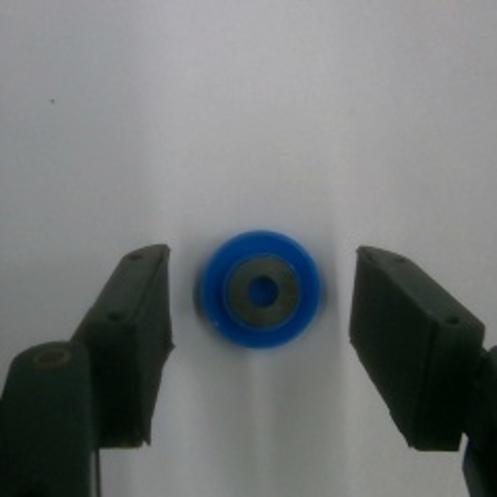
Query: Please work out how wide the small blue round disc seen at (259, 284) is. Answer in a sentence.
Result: To grasp the small blue round disc seen at (259, 284), the gripper must open about 3.0 cm.
